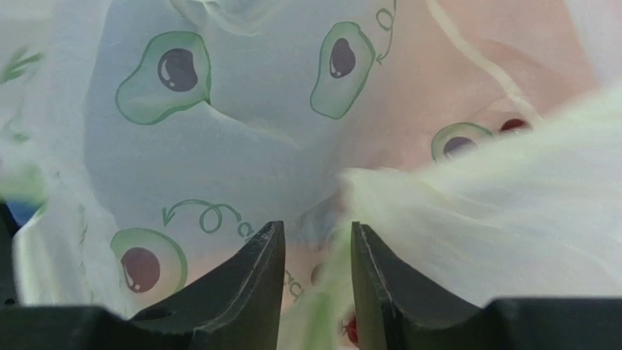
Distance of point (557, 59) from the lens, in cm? About 30.4 cm from the camera.
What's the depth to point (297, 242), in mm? 269 mm.
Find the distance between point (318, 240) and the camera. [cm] 27.1 cm, roughly.
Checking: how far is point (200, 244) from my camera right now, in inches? Depth: 10.1 in.
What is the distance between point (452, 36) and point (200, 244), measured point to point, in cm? It's about 21.8 cm.
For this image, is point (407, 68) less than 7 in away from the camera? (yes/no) No.
